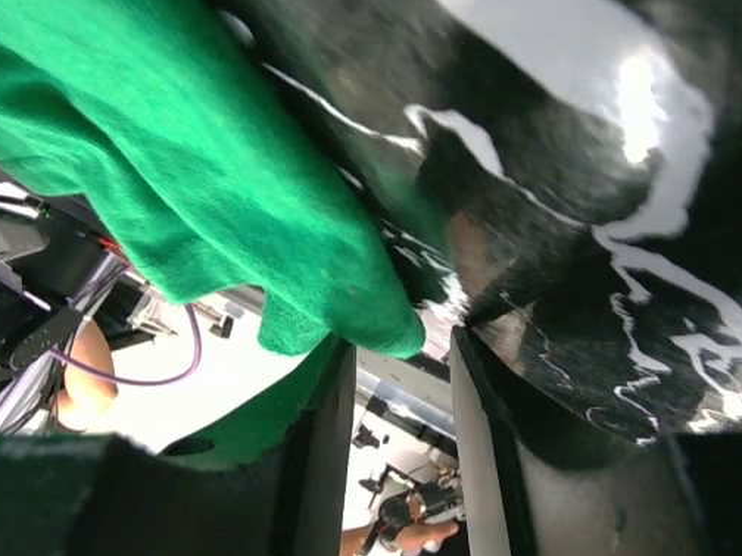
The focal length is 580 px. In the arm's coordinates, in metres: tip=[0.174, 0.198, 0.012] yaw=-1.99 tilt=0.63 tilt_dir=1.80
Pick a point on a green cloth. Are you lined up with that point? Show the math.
Green cloth: at (87, 71)
Where the gripper would land if lowered vertically: (402, 337)
Gap right in the image ≈ -0.059 m
Gap up in the image ≈ 0.069 m
Image right, in the arm's axes = (cos(yaw), sin(yaw)) = (cos(-1.99), sin(-1.99)) = (-0.407, -0.913)
Image up, in the arm's axes = (-sin(yaw), cos(yaw)) = (0.913, -0.407)
Move = gap right · image right + gap up · image up = -0.059 · (-0.407, -0.913) + 0.069 · (0.913, -0.407) = (0.087, 0.026) m
Goal = tip + move = (0.174, 0.198) + (0.087, 0.026) = (0.261, 0.224) m
Distance to move = √(0.087² + 0.026²) = 0.091 m
Lined up (within 0.02 m)? 0.091 ≥ 0.02, so no
